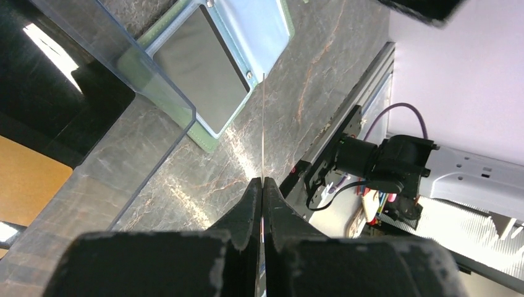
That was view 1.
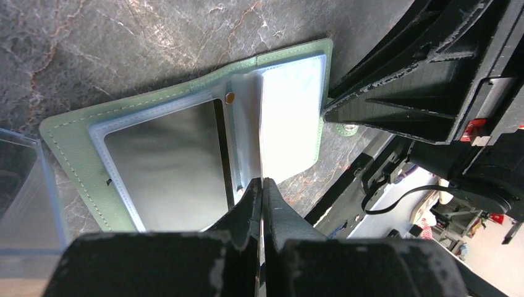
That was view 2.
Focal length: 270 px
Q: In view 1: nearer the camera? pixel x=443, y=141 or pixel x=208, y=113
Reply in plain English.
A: Out of pixel x=443, y=141 and pixel x=208, y=113, closest to the camera is pixel x=208, y=113.
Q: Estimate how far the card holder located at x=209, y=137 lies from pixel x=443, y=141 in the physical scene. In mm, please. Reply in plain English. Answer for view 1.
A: Pixel x=443, y=141 and the card holder located at x=209, y=137 are 703 millimetres apart.
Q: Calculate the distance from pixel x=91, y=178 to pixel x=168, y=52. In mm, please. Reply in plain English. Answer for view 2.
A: The segment joining pixel x=91, y=178 and pixel x=168, y=52 has a length of 66 millimetres.
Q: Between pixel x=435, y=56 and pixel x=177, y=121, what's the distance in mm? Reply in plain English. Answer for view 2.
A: Pixel x=177, y=121 lies at a distance from pixel x=435, y=56 of about 128 millimetres.
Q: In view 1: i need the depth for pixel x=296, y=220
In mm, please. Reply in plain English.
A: From where the picture was taken, pixel x=296, y=220 is about 87 millimetres away.
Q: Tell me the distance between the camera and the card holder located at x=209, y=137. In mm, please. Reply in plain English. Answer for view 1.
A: Measured from the camera, the card holder located at x=209, y=137 is 228 millimetres away.
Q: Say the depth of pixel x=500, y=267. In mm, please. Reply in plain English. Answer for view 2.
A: The z-distance from the camera to pixel x=500, y=267 is 3576 millimetres.
